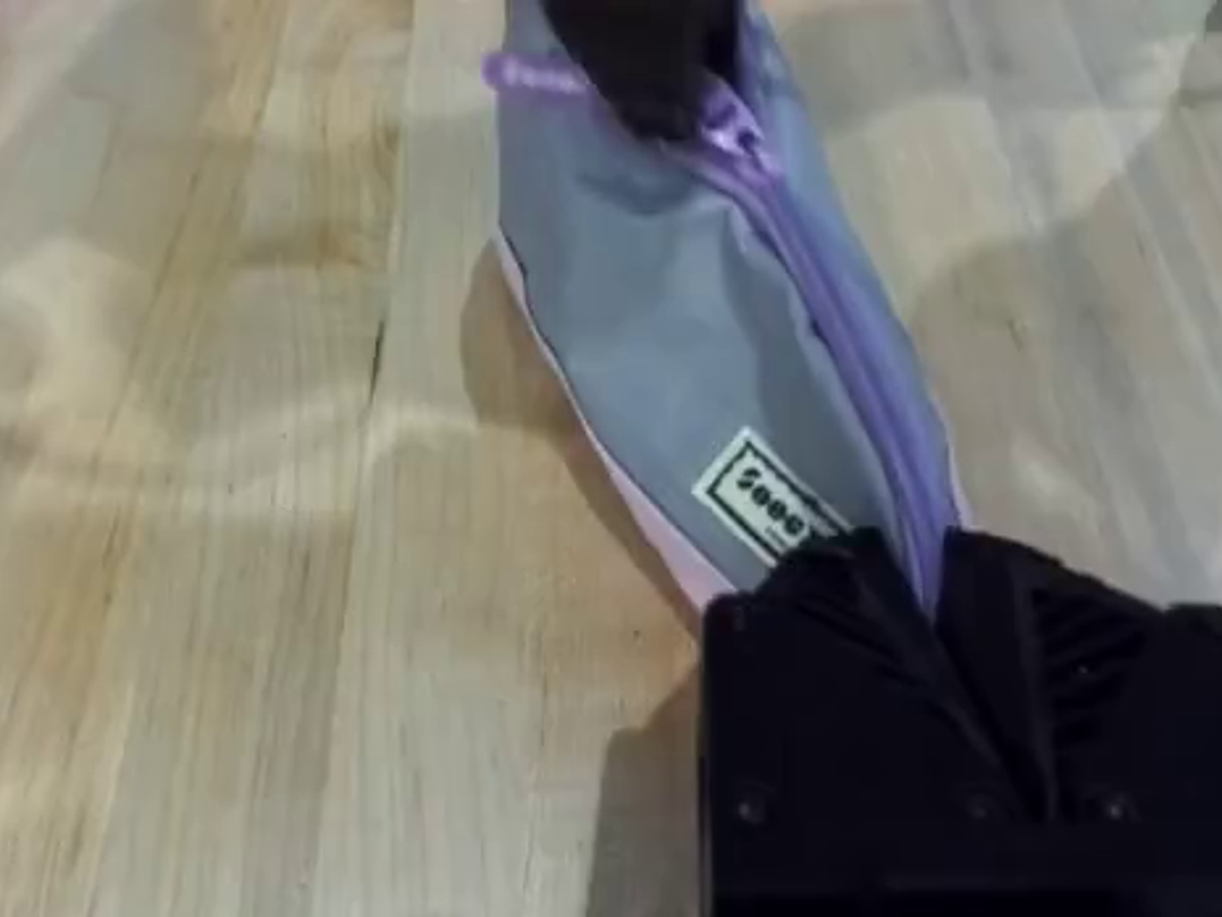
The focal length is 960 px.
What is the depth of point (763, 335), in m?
0.20
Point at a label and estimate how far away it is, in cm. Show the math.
Pixel: (776, 495)
Opposite edges: (737, 536), (794, 478)
Apparent span = √((794 − 737)² + (536 − 478)²) = 81 px
Physical span ≈ 1.7 cm
Depth = focal length × physical span / apparent span = 960 × 1.7 / 81 = 20.1 cm
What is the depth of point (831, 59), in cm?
39.0
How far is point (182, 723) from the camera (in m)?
0.23
